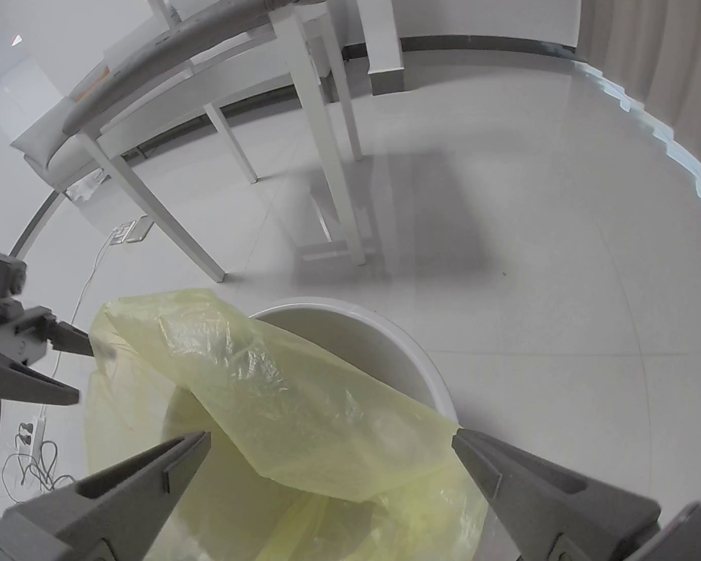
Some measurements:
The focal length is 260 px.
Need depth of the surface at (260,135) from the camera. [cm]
99.4
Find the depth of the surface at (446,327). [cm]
42.0
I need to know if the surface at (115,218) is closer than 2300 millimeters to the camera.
Yes
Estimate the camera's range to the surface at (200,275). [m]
0.609
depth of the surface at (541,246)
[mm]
466
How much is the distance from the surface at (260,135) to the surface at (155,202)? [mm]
755
